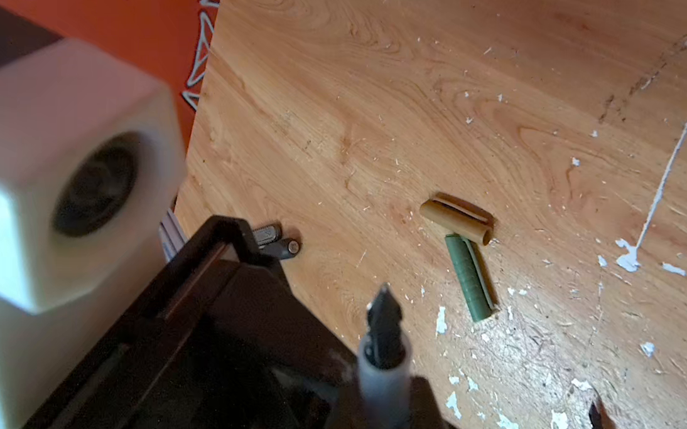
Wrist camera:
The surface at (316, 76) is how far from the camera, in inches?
16.6 inches.
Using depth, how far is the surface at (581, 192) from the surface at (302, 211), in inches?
11.2 inches.
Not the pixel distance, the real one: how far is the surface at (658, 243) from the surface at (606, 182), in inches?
1.5 inches.
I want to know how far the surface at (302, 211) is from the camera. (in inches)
17.9 inches.
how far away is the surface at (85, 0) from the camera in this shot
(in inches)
21.0 inches.
